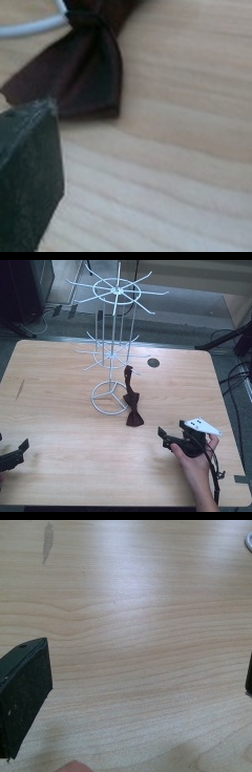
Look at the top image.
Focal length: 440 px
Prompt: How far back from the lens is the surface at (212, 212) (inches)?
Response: Approximately 6 inches.

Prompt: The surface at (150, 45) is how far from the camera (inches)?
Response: 8 inches.

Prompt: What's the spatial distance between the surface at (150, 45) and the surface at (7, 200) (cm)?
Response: approx 15 centimetres

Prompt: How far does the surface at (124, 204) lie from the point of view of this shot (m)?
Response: It's roughly 0.16 metres from the lens.

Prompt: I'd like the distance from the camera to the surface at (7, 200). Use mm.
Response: Its depth is about 77 millimetres.

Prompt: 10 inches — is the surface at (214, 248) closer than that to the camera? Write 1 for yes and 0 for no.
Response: 1

